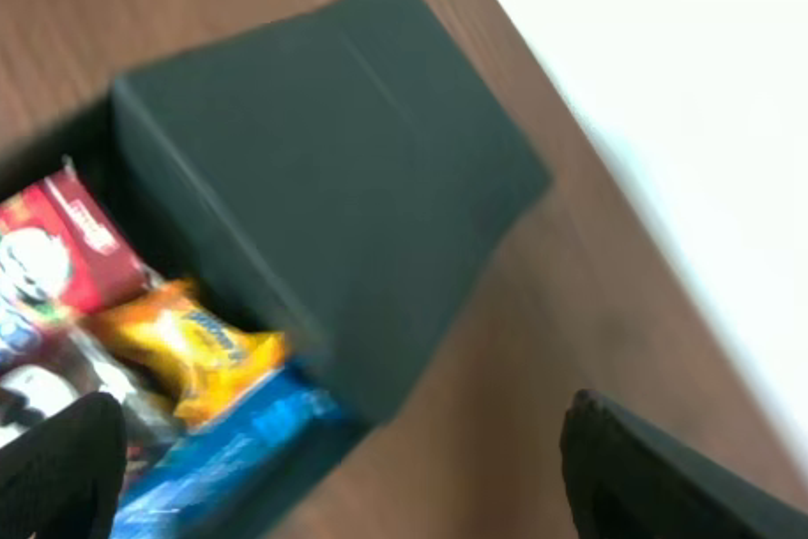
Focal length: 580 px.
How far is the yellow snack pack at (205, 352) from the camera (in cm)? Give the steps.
Real span: about 6.4 cm
Opposite edges: (147, 293), (244, 391)
Span in pixels = sqrt((244 - 147)^2 + (391 - 293)^2) = 138 px
Distance = focal length * real span / span in pixels = 580 * 6.4 / 138 = 26.9 cm
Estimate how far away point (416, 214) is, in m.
0.347
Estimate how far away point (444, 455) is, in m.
0.360
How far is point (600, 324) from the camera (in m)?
0.425
